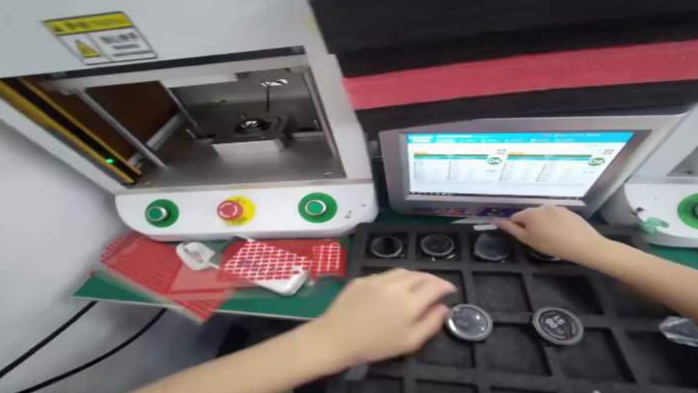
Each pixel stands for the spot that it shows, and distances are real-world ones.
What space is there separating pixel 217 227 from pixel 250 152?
0.166 meters

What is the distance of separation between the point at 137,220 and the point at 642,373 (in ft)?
2.256

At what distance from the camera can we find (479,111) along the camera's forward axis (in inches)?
11.78

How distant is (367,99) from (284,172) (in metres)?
0.277

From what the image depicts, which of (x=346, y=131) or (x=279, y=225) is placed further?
(x=279, y=225)

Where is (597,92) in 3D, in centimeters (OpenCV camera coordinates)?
(21.6, -12.0, 27.1)

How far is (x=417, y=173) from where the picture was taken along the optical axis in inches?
16.01

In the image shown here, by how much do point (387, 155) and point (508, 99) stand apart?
5.87 inches

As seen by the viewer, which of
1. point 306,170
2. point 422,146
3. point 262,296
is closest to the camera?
point 422,146

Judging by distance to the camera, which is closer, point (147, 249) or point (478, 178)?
point (478, 178)

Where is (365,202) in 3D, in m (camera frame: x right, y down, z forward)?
(0.024, 0.012, 0.457)

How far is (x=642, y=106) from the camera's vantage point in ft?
0.921

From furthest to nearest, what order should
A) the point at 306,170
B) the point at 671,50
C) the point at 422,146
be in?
the point at 306,170 > the point at 422,146 > the point at 671,50

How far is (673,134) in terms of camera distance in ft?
0.997

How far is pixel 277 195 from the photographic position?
0.492 m

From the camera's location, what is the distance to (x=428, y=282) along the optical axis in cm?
27.7

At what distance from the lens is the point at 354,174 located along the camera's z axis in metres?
0.438

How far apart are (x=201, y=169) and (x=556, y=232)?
52.9cm

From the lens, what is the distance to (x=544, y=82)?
254 mm

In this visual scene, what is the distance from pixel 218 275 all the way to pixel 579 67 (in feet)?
1.626

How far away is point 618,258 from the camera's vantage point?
29.2 centimetres

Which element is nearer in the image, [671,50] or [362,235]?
[671,50]

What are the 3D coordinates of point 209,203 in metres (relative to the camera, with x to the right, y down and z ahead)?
(-0.224, 0.015, 0.523)
